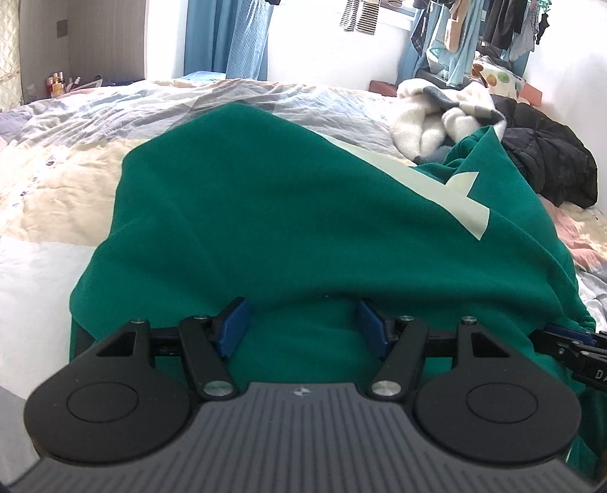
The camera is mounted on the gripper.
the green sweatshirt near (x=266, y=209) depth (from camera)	6 in
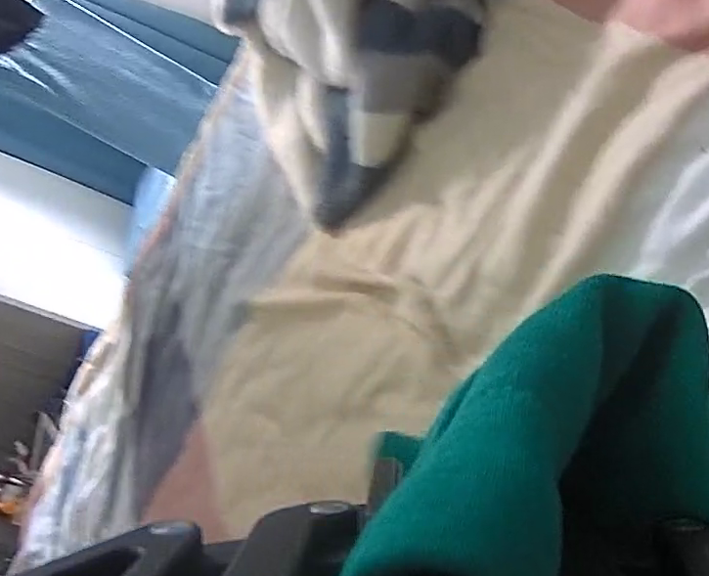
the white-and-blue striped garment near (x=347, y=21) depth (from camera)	17 in
